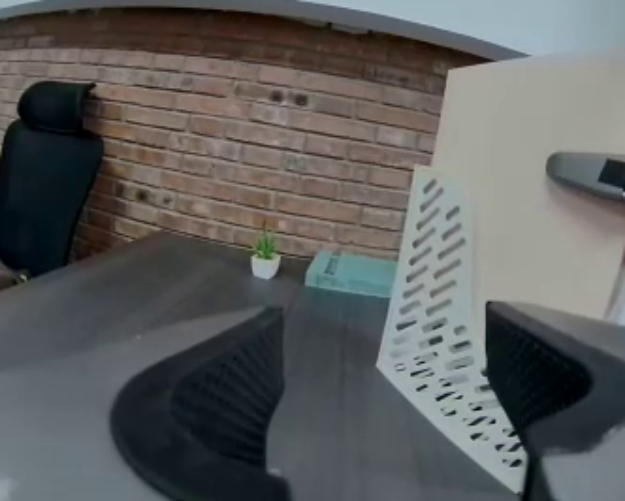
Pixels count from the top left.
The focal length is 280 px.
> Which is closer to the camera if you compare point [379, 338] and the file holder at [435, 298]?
the file holder at [435, 298]
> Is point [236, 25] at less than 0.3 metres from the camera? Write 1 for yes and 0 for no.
0
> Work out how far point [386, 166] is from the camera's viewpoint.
0.747 metres
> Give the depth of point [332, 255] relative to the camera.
0.790 metres
